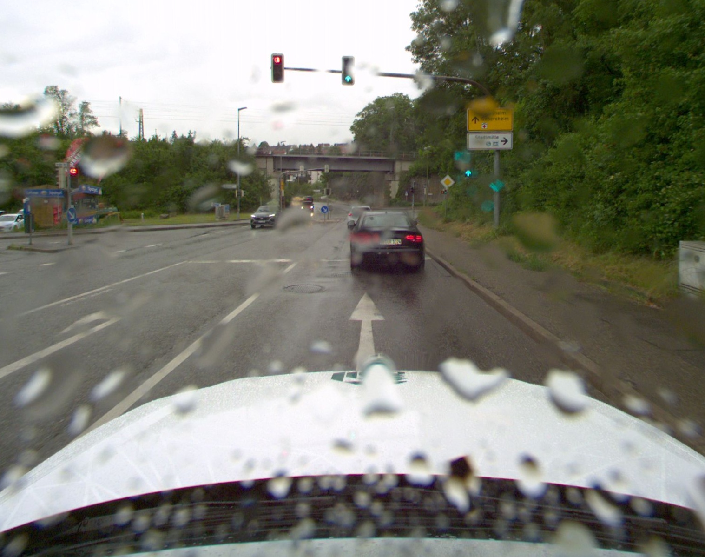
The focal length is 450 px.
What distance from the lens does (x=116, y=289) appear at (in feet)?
28.3

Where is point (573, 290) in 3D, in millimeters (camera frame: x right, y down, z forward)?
(3595, 167, 7368)

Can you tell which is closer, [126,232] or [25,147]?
[126,232]

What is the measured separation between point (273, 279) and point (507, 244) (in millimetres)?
6908

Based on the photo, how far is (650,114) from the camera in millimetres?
7662

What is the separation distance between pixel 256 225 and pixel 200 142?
126ft

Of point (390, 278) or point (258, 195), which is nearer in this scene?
point (390, 278)

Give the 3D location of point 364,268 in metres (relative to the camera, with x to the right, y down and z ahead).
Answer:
(0.29, -0.25, 10.39)

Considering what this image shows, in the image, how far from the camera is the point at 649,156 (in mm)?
8098

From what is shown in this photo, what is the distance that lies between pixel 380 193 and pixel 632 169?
70.1 meters

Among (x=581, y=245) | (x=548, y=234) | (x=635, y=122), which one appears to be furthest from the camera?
(x=548, y=234)

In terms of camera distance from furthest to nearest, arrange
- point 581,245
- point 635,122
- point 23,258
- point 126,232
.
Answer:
point 126,232
point 23,258
point 581,245
point 635,122

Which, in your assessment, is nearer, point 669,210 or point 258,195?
point 669,210

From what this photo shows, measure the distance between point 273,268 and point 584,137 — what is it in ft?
30.3

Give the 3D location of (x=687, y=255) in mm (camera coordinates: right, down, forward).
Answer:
(4689, -328, 6242)

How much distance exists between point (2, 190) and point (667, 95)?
58.5 m

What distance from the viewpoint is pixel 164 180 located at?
54391mm

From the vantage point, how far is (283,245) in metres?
17.3

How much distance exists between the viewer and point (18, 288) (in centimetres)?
927

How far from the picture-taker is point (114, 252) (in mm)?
16142

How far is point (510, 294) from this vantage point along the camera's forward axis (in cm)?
711

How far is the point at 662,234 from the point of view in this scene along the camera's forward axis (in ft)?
24.4

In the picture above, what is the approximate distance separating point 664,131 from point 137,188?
55.2 metres
